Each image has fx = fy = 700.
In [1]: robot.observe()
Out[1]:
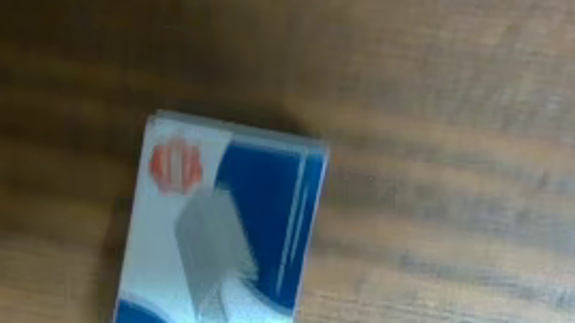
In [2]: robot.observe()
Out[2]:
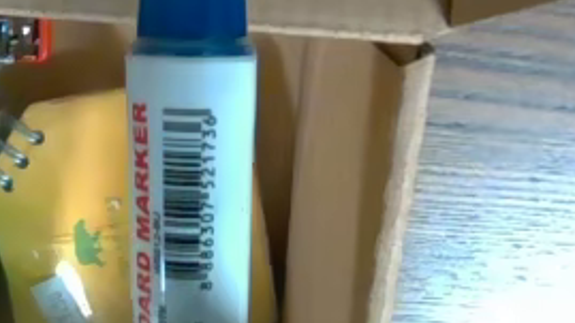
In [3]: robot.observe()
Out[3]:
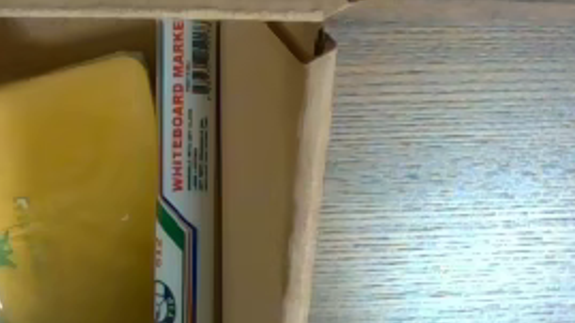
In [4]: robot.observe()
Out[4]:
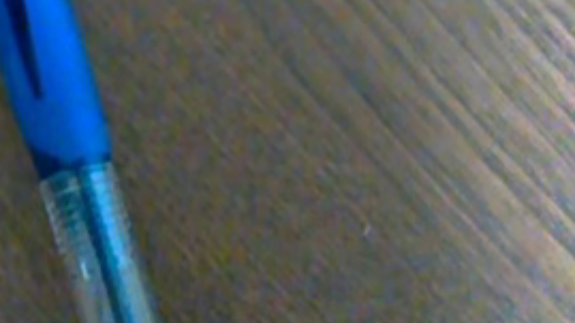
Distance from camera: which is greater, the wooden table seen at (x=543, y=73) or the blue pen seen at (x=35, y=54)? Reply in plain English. Farther: the wooden table
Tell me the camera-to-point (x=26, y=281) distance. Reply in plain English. It's roughly 9.8 centimetres from the lens.
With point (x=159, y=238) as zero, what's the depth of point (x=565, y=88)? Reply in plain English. By about 2.0 centimetres.
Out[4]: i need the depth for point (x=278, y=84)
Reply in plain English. I'd estimate 11.1 centimetres.
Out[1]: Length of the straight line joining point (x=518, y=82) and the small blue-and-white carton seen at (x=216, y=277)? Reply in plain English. Just about 6.3 centimetres.
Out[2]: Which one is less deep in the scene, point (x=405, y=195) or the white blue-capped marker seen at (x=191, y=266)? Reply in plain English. The white blue-capped marker seen at (x=191, y=266), it seems.
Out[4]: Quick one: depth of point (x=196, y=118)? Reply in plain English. I'd estimate 10.7 centimetres.
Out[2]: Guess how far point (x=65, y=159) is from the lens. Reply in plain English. I'd estimate 18.7 centimetres.
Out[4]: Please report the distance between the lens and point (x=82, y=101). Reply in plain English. Looks like 9.4 centimetres.
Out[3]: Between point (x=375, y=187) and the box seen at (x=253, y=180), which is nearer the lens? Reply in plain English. The box seen at (x=253, y=180), by the look of it.
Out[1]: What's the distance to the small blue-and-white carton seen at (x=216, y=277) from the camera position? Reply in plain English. About 11.8 centimetres from the camera.
